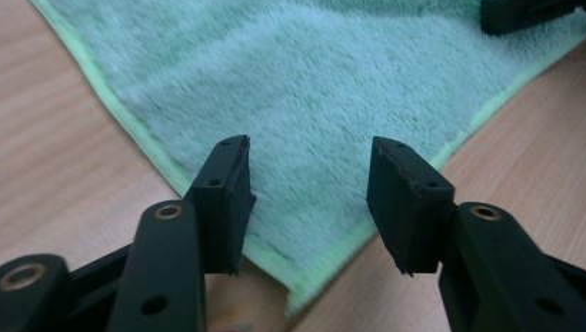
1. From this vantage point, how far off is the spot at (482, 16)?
7 in.
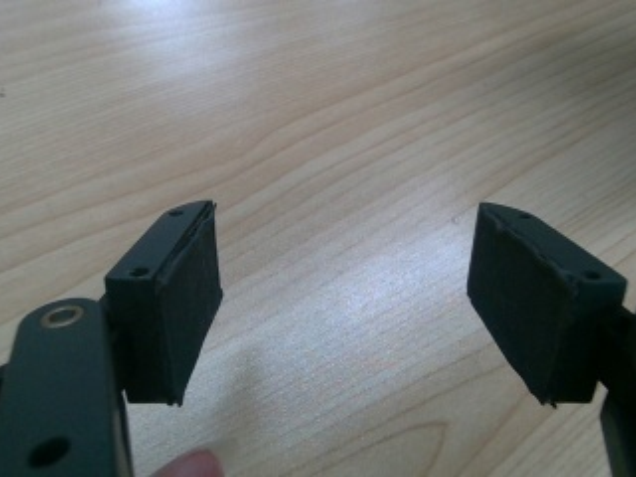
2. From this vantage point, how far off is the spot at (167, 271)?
3 in.
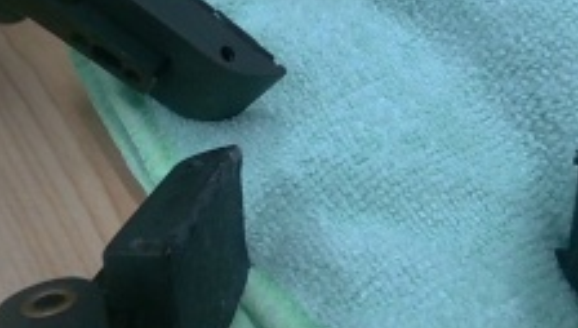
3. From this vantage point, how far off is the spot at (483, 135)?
4 in.
